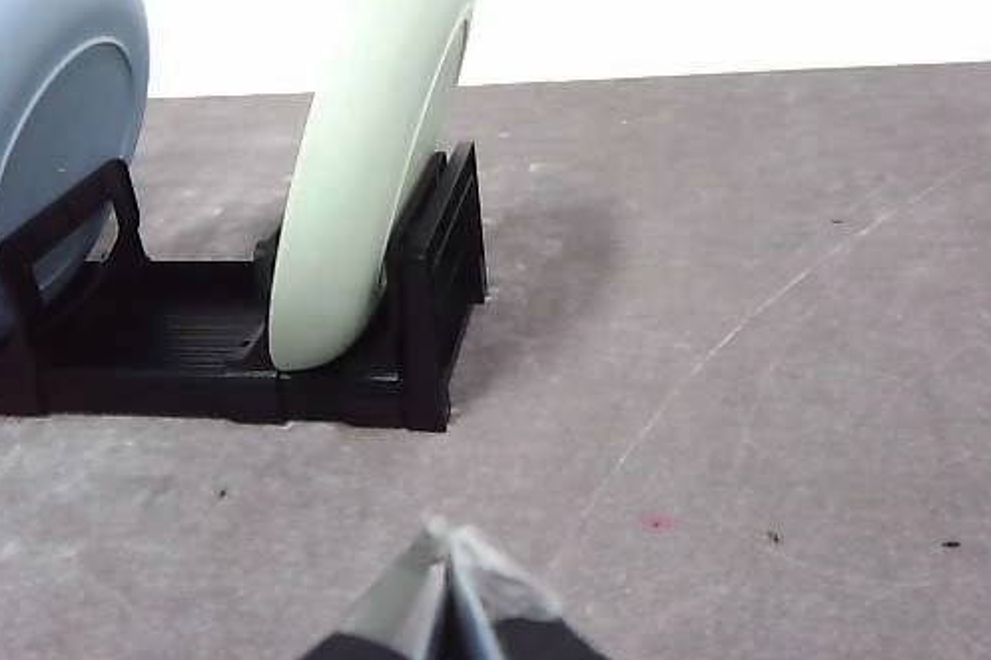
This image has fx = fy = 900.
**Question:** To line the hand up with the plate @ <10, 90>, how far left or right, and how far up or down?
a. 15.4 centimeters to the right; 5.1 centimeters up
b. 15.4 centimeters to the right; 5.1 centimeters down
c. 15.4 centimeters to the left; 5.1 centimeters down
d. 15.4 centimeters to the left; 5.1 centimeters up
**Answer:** d.

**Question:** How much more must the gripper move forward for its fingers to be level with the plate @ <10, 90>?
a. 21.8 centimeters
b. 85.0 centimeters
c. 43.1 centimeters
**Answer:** a.

